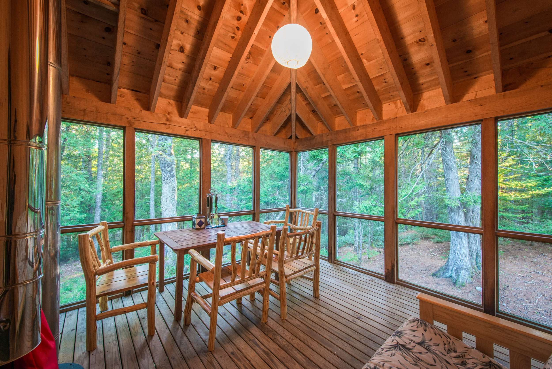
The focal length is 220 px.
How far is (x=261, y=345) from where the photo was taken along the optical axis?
202 cm

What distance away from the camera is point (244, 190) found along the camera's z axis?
14.0ft

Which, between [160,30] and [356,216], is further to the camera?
[356,216]

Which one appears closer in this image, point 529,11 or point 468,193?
point 529,11

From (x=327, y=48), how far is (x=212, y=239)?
3048mm

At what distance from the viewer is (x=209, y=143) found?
3688 millimetres

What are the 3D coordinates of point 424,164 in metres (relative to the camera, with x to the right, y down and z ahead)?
(2.12, -0.29, 3.12)

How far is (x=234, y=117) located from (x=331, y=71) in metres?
1.79

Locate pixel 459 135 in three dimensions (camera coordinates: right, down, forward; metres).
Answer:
(2.39, -0.64, 2.86)

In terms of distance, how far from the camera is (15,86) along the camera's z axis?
1099 millimetres

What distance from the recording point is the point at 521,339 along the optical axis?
1.23 m

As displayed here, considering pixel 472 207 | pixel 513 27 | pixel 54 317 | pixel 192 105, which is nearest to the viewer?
pixel 54 317

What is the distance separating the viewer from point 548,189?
228 centimetres

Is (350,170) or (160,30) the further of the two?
(350,170)

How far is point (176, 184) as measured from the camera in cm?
341

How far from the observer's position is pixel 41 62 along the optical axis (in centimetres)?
122

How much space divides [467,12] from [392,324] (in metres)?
3.31

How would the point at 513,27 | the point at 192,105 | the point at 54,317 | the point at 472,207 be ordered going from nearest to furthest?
the point at 54,317 < the point at 513,27 < the point at 472,207 < the point at 192,105

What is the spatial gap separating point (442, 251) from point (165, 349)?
135 inches

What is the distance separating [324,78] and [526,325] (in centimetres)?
380

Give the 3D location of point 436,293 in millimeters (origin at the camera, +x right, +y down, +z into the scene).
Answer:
(2169, 1467, 2965)

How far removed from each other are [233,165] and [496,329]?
3724 millimetres

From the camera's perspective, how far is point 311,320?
240 centimetres
